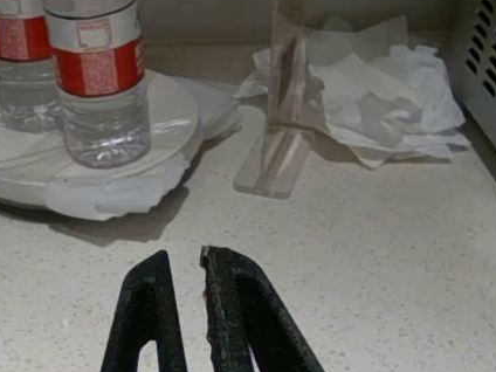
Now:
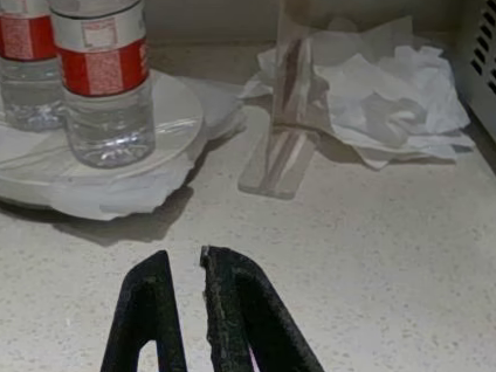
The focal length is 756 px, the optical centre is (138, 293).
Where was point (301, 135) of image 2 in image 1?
[296, 134]
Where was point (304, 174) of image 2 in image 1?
[300, 174]
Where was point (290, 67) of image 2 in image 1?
[285, 66]
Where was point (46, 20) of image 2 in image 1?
[41, 21]
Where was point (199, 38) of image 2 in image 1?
[194, 38]
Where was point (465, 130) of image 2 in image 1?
[460, 129]
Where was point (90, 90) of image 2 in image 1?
[86, 90]
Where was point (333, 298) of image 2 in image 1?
[329, 297]
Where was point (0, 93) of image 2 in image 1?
out of view
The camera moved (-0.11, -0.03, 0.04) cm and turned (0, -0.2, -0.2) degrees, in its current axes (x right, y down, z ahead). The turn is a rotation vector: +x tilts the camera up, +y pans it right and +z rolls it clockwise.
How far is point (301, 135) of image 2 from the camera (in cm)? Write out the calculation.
Same point in image 1: (296, 134)
Lens distortion: small
Without the rotation = (296, 134) rotated by (0, 0.2, 0.2) degrees = (299, 134)
Disparity in x = 299 - 301 = -2 px, too small to triangulate
Depth ~ 63.7 cm
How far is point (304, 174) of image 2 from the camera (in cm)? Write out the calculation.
Same point in image 1: (300, 174)
Lens distortion: small
Without the rotation = (300, 174) rotated by (0, 0.2, 0.2) degrees = (303, 174)
Disparity in x = 303 - 304 = -1 px, too small to triangulate
Depth ~ 60.5 cm
